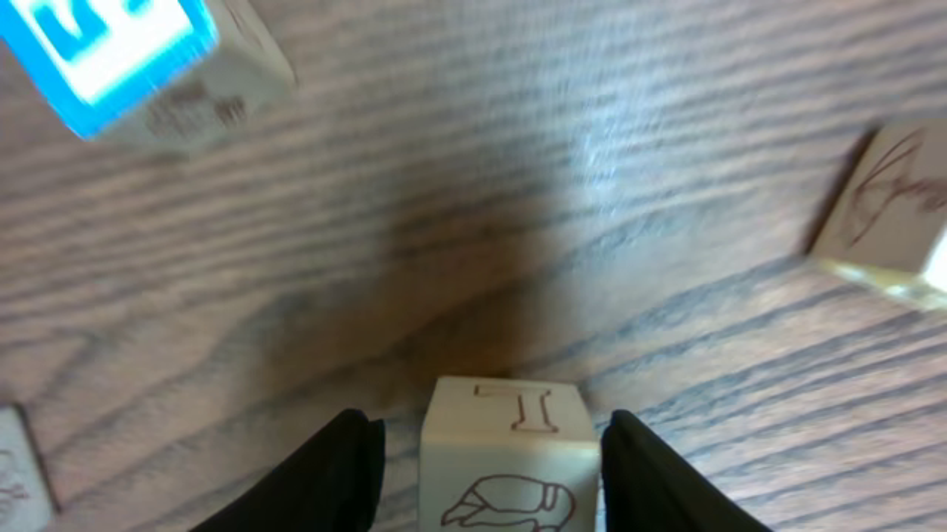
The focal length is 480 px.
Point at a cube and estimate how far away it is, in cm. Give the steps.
Location: (511, 455)
Endpoints: (420, 454), (599, 457)
Apparent size = sqrt((599 - 420)^2 + (457 - 454)^2) = 179 px
True size ≈ 2.9 cm
Depth = focal length * true size / apparent size = 480 * 2.9 / 179 = 7.8 cm
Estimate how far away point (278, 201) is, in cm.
10.7
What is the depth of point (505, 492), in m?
0.08
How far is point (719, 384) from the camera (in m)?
0.11
